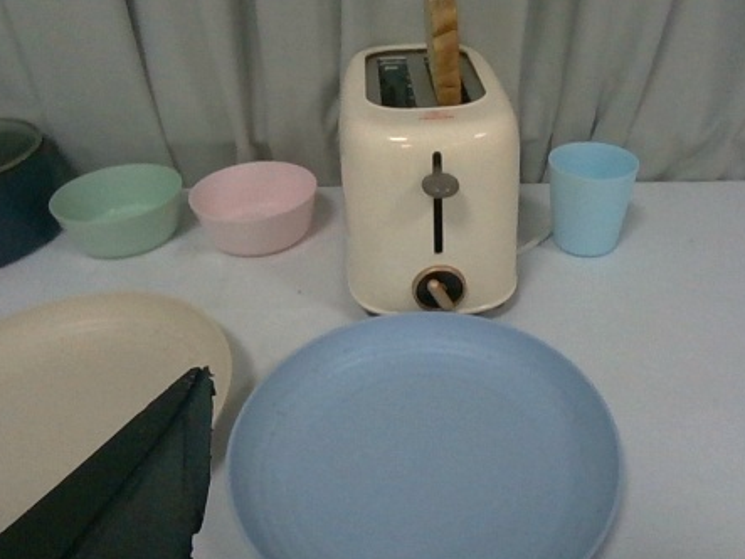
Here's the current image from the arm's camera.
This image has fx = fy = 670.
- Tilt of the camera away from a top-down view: 55 deg
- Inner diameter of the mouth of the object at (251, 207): 0.114 m
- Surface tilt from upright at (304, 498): 86 deg
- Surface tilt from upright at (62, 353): 84 deg
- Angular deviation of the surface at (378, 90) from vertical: 78 deg
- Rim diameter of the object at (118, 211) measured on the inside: 0.114 m
